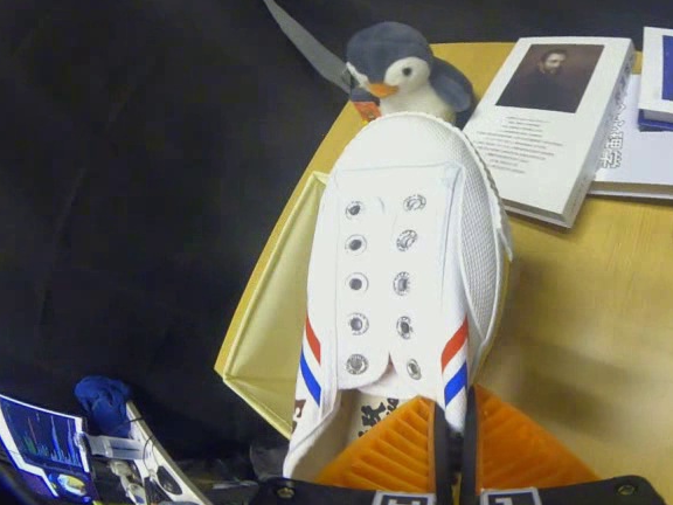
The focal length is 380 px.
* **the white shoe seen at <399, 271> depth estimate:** 13.7 cm
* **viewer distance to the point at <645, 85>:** 26.1 cm
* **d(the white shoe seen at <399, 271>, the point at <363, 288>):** 1.6 cm
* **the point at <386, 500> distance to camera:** 6.7 cm
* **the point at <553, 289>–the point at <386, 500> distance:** 36.7 cm
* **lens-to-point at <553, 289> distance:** 35.9 cm
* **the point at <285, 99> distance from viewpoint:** 105.8 cm
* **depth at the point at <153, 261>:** 100.8 cm
